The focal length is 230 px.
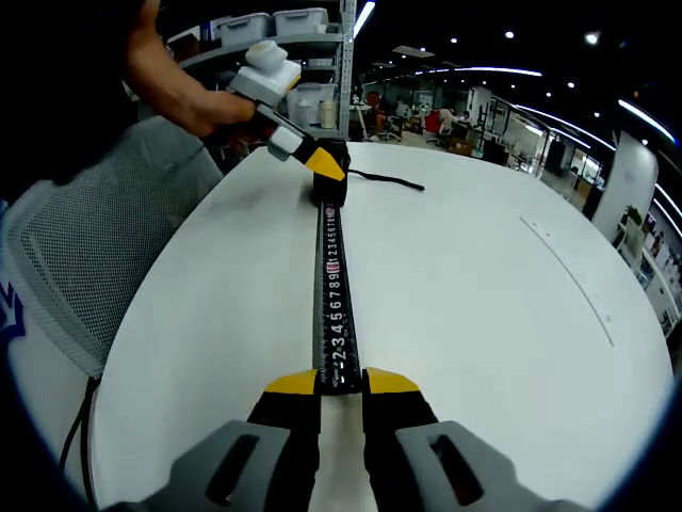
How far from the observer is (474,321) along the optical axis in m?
0.164

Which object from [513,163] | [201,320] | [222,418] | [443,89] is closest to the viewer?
[222,418]

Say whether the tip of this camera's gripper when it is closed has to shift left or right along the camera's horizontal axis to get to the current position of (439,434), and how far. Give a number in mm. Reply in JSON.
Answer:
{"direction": "right", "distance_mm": 25}

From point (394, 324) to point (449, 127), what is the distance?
533.1 cm

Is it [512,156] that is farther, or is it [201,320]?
[512,156]

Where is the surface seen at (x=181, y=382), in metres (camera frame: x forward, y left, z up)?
(0.111, 0.114, -0.083)

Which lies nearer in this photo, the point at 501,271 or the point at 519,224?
the point at 501,271

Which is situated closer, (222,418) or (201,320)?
(222,418)

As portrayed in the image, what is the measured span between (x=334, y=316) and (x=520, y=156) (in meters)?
6.123

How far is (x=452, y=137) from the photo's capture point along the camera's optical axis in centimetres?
384.0

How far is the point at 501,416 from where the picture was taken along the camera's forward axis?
101 millimetres

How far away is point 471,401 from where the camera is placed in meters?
0.114

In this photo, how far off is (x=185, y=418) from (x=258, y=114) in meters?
0.274

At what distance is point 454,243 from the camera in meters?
0.245

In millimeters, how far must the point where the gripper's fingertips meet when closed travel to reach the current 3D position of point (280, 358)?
48

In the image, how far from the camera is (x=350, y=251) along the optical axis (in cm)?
22.4

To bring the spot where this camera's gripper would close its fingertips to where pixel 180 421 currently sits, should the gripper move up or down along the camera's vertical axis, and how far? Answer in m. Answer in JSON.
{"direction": "down", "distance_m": 0.041}

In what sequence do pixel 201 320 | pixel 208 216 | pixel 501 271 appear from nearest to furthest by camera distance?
pixel 201 320 < pixel 501 271 < pixel 208 216

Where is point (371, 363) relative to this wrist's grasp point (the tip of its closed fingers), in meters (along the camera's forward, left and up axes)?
(0.014, -0.014, -0.004)

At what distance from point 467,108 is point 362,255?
660.4 cm

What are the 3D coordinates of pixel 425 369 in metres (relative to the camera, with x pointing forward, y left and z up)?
(0.135, -0.055, -0.072)

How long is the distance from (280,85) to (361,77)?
19.606 ft

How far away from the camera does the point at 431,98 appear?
4466 mm

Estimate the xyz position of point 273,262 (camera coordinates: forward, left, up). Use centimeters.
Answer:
(20.7, 6.7, 0.1)

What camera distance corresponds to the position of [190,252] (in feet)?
0.701

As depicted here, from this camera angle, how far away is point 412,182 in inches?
14.95

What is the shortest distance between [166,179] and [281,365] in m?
0.338
